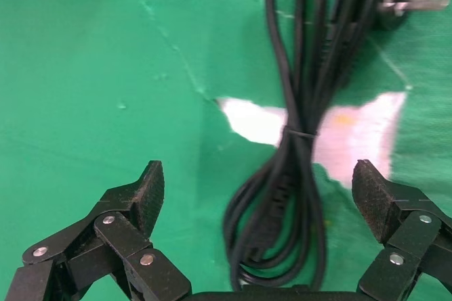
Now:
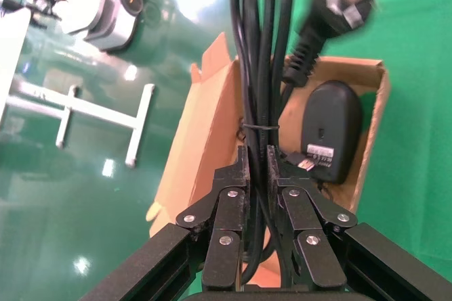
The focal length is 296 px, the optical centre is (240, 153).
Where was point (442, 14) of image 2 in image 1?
out of view
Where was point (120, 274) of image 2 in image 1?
on the gripper
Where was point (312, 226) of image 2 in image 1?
on the gripper
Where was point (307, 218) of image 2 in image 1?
on the gripper
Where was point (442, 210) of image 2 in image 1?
out of view
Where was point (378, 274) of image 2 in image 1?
on the gripper
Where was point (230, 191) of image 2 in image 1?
on the gripper
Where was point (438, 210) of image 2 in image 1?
out of view
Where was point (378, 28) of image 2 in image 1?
out of view
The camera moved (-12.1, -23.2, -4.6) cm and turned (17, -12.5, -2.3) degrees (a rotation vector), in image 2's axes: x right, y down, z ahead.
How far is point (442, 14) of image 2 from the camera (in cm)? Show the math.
Match in image 1: out of view, so can't triangulate
Estimated depth: about 26.8 cm
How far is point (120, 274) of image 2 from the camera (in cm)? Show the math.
Match in image 1: it moves with the camera, so can't triangulate
Estimated depth: about 8.3 cm
